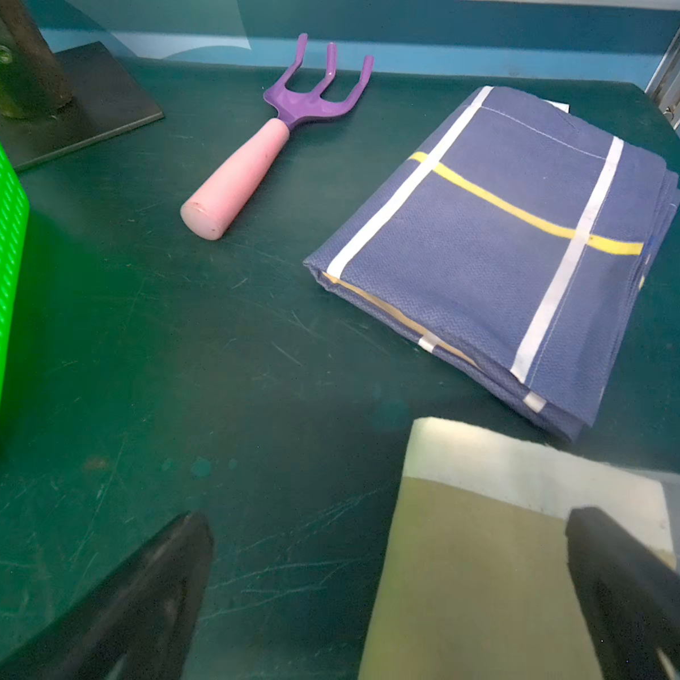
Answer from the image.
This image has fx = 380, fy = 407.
to point at the purple fork @ x=213, y=206 how must the gripper move in left right and up down
Answer in a sentence. Answer: Aligning the claw with the purple fork @ x=213, y=206 in the end effector's frame takes 10.3 centimeters to the left and 4.6 centimeters up.
Need the left-right offset of the cloth @ x=496, y=251 wrt the fingertips. Answer in a sentence. Answer: The arm's lateral step to align the jaws with the cloth @ x=496, y=251 is 7.3 centimeters to the right.
From the camera, how far is the purple fork @ x=213, y=206? Answer in a sentence. Answer: In camera coordinates, the purple fork @ x=213, y=206 has a depth of 23.3 centimeters.
If the end effector travels 7 centimeters straight along where it's pointed, does it stop short of the cloth @ x=496, y=251? Answer: Yes
tell me up or down in the wrist image to point at the cloth @ x=496, y=251
Answer in a sentence. Answer: In the gripper's camera frame, the direction toward the cloth @ x=496, y=251 is up.
